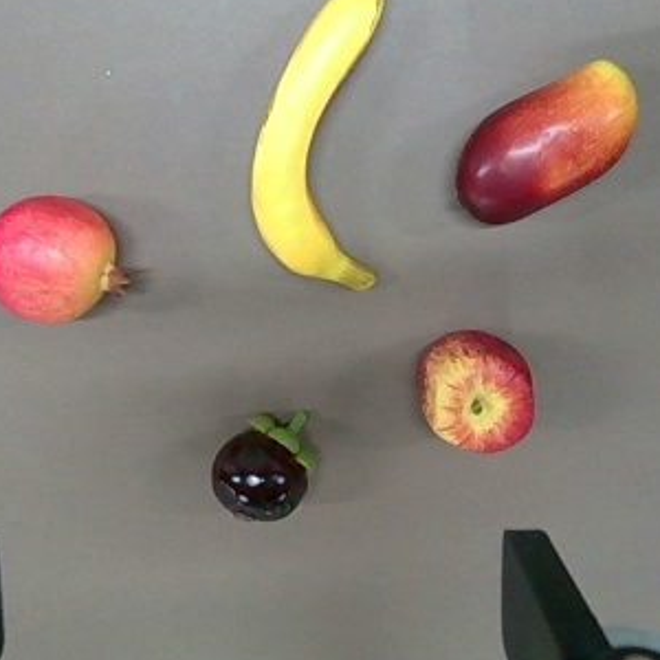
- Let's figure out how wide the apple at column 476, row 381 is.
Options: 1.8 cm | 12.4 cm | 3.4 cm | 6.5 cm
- 6.5 cm
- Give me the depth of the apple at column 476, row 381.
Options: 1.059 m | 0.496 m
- 0.496 m
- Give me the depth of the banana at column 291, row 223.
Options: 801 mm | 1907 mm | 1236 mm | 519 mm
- 519 mm
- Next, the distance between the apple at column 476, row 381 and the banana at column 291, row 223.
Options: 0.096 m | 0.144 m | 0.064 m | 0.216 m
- 0.144 m
